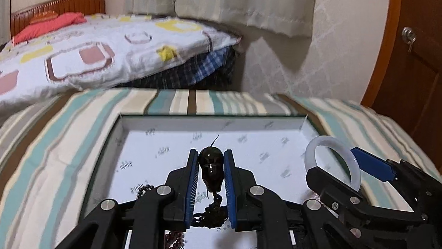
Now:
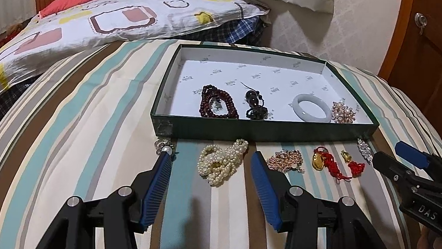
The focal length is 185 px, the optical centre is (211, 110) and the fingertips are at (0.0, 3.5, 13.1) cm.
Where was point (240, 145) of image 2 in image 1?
out of view
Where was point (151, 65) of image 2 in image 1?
[91, 139]
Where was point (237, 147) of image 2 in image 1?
out of view
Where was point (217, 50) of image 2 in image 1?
[164, 120]
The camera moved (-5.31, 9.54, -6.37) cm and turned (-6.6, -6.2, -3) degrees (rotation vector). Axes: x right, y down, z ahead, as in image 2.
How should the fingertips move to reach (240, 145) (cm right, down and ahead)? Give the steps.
In image 1: out of view, so can't triangulate
Depth by eye ≈ 18.9 cm
Right of the camera = (x − centre x) × depth ÷ focal length = (240 − 211) × 18.9 ÷ 185 = 3.0 cm
Down from the camera = (y − centre y) × depth ÷ focal length = (145 − 110) × 18.9 ÷ 185 = 3.6 cm
From the fingertips = (right, down, depth) − fingertips = (3.0, 3.6, 18.9) − (0.0, 3.5, 13.1) = (3.0, 0.1, 5.8) cm
Between the fingers? no
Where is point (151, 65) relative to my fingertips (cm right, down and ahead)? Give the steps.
In image 1: (91, 139)
Lens distortion: too large to triangulate
Depth by eye ≈ 33.7 cm
Right of the camera ≈ -11.7 cm
Down from the camera ≈ -8.6 cm
From the fingertips = (right, down, depth) − fingertips = (-11.7, -8.6, 33.7) − (0.0, 3.5, 13.1) = (-11.7, -12.1, 20.6) cm
Between the fingers? no
